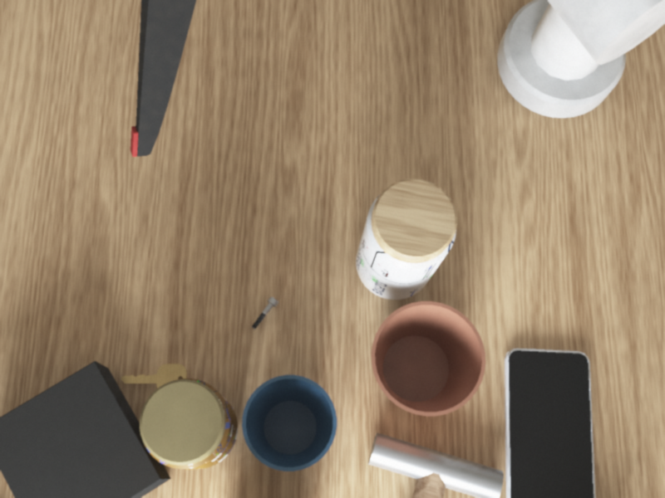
Give me the depth of the cup at (289, 422). (in metres) Return JSON. -> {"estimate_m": 0.704}
Say how far the cup at (289, 422) is from the bolt at (265, 311). (in metres) Return JSON. -> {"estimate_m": 0.099}
Could you estimate how far the key at (160, 377) is from the camera? (in metres) Return JSON. -> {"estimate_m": 0.710}
I'd like the distance from the camera to the bolt at (265, 311). (in metres) Return JSON. -> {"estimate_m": 0.725}
the camera and the spot at (461, 382) more than 1 m apart? Return JSON. -> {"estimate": false}
which is deeper the spot at (492, 198) or the spot at (90, 464)
Return JSON. -> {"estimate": "spot at (492, 198)"}
